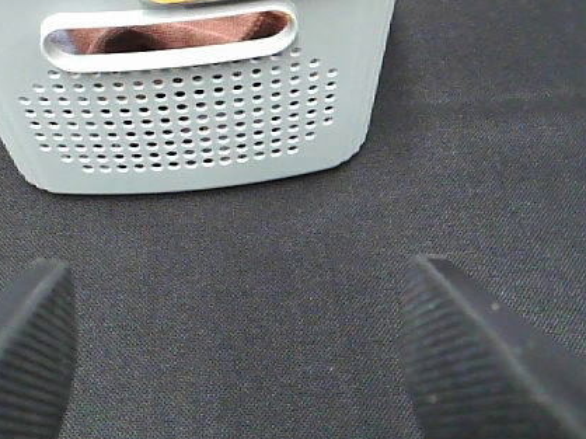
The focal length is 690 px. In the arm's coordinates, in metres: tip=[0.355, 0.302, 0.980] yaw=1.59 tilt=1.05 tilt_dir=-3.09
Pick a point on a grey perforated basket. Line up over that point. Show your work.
Grey perforated basket: at (196, 122)
Spot straight below the gripper: below the picture
Offset right in the picture ≈ -0.027 m
Offset up in the picture ≈ 0.193 m
Picture right, in the arm's axes = (cos(yaw), sin(yaw)) = (cos(1.59), sin(1.59)) = (-0.019, 1.000)
Picture up, in the arm's axes = (-sin(yaw), cos(yaw)) = (-1.000, -0.019)
Move = offset right * picture right + offset up * picture up = -0.027 * (-0.019, 1.000) + 0.193 * (-1.000, -0.019) = (-0.192, -0.031) m
Target = tip + move = (0.355, 0.302) + (-0.192, -0.031) = (0.163, 0.271) m
Length of the move = sqrt((-0.192)^2 + (-0.031)^2) = 0.194 m
Lined up before the move (within 0.02 m)? 0.194 >= 0.02, so no
